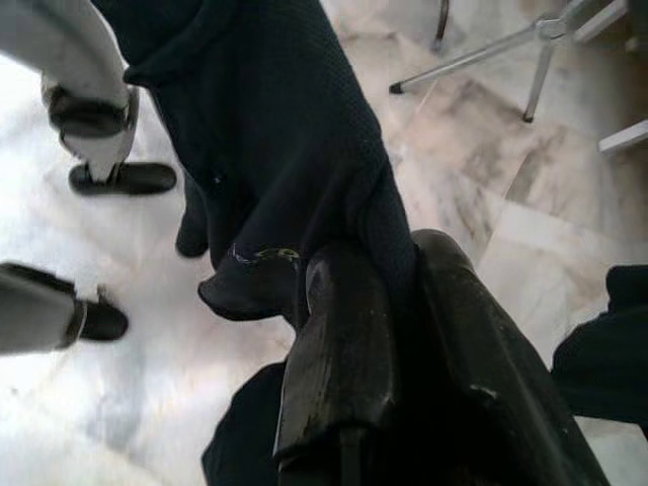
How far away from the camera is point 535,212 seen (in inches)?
43.57

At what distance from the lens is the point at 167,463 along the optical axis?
72.0 cm

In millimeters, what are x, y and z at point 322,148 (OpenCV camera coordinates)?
(0, -18, 82)

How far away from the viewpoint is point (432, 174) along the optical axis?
1.030 metres

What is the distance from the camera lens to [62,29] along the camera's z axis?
1.144 feet

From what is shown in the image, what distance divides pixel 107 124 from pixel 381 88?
724mm

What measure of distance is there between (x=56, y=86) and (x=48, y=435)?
1.878ft

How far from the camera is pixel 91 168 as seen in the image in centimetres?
65.6

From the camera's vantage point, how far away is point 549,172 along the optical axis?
1.150 meters

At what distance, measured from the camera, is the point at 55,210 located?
0.753 m

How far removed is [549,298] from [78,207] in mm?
1111

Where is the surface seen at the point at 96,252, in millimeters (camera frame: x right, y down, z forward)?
(-422, 27, 757)

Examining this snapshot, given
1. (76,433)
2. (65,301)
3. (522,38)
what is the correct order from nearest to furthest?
(65,301)
(76,433)
(522,38)

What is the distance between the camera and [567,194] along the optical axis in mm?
1155

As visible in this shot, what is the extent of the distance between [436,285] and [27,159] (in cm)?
90.9

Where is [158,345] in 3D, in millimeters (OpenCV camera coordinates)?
(-305, 199, 753)

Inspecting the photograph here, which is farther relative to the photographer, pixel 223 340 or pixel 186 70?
pixel 223 340

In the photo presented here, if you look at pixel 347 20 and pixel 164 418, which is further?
pixel 347 20

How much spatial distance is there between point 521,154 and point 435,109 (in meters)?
0.283

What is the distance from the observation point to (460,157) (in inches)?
41.94

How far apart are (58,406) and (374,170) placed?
817 mm

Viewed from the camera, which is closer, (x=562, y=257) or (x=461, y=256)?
(x=461, y=256)

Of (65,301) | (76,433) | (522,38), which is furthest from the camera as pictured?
(522,38)
